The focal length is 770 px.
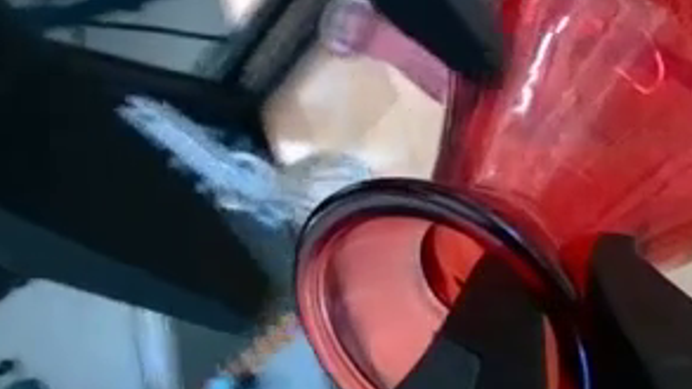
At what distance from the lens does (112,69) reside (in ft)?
2.03

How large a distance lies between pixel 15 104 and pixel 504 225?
2.83 inches

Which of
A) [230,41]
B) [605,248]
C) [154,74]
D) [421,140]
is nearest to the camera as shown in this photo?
[605,248]

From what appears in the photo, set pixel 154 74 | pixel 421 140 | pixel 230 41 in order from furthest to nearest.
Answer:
1. pixel 230 41
2. pixel 154 74
3. pixel 421 140

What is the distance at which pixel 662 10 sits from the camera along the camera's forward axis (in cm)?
11.6

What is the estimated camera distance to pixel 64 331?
2.74 meters

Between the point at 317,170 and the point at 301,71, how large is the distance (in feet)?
0.50

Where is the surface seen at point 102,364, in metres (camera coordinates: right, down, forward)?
(-0.731, 0.520, 2.555)

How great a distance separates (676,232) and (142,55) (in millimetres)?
593

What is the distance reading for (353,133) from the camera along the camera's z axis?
23.33 inches

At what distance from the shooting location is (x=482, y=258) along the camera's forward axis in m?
0.10

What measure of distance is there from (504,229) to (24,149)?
6.7 centimetres

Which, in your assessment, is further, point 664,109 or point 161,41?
point 161,41

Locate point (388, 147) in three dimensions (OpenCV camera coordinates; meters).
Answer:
(0.033, -0.035, 0.559)

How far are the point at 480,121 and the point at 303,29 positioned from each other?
0.54 meters

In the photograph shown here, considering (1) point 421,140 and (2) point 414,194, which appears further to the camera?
(1) point 421,140

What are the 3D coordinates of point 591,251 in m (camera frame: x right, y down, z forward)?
(0.032, 0.007, 0.097)

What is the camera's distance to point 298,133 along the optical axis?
648mm

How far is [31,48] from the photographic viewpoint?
0.12m

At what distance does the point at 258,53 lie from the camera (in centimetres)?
67.5

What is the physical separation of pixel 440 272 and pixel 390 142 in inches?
17.90

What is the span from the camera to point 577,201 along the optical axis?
0.347 feet
